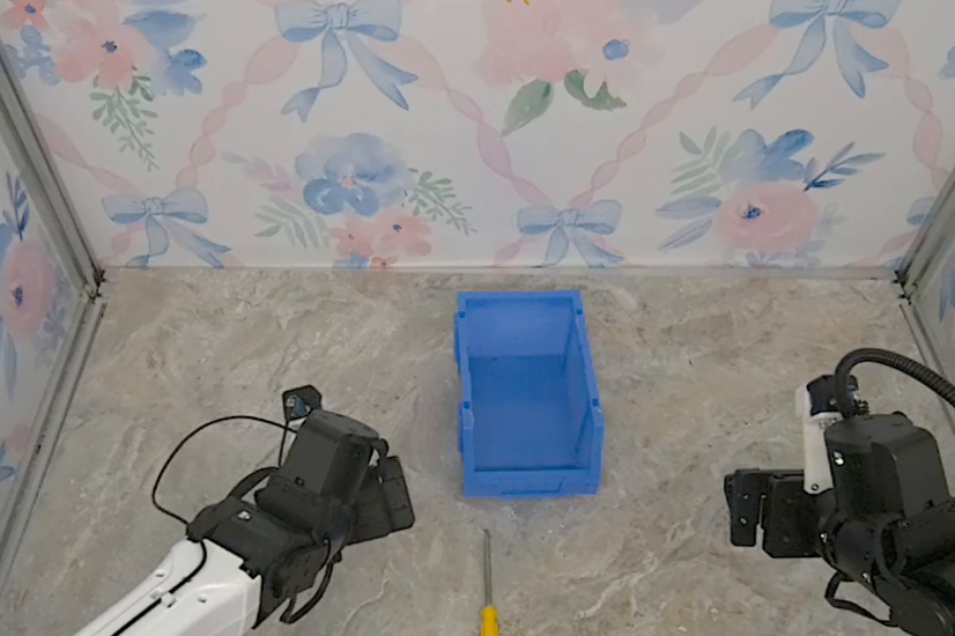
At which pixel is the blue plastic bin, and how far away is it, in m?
(506, 357), 1.127 m
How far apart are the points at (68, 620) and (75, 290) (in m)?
0.524
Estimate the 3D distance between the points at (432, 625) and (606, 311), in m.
0.500
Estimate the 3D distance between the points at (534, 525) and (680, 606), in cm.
17.8
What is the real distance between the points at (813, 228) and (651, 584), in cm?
58.4
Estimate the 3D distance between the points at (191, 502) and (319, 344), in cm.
26.9
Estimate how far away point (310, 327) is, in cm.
116.4
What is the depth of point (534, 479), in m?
0.958
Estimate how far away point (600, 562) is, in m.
0.955
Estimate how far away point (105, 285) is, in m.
1.246
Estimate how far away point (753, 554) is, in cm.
95.7
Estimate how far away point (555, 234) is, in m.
1.216
